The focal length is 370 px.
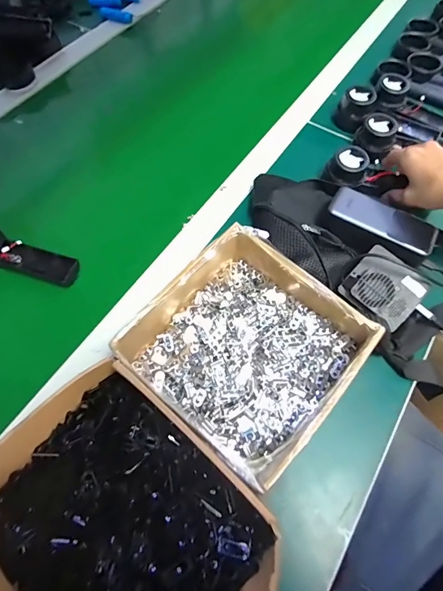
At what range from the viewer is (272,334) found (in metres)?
0.43

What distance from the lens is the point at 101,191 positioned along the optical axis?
4.109 feet

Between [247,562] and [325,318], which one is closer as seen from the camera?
[247,562]

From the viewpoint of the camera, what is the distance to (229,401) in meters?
0.39

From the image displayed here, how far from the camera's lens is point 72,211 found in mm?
1265

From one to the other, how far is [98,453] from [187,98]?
3.878 feet

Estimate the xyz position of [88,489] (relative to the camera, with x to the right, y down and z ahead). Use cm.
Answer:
(-12.4, 18.1, 36.3)

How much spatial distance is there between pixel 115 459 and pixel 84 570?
3.42 inches

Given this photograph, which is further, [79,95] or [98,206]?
[98,206]

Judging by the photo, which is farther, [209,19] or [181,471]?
[209,19]

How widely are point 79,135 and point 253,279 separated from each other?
995 millimetres

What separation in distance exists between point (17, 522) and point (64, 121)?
3.696 feet

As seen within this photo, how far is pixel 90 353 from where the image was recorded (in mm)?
431

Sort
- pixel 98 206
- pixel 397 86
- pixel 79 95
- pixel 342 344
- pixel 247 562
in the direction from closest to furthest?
pixel 247 562 < pixel 342 344 < pixel 397 86 < pixel 79 95 < pixel 98 206

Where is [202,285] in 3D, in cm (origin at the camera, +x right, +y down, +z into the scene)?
(-2.3, -1.2, 45.3)

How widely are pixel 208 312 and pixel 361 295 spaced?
0.17m

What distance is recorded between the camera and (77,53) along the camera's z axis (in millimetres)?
729

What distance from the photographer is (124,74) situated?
1124mm

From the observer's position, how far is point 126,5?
0.81 meters

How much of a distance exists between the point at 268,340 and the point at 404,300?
15.6 centimetres

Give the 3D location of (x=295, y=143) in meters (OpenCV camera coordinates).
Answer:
(0.118, -0.244, 0.588)

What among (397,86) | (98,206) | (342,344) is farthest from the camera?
(98,206)

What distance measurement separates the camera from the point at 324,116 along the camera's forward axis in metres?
0.62
